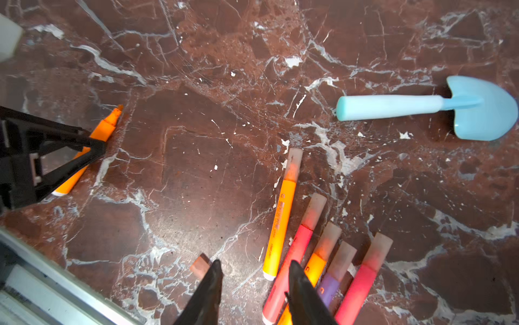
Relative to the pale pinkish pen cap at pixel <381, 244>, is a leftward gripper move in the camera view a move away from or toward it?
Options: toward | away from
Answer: away from
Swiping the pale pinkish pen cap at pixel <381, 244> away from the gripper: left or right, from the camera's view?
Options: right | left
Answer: right
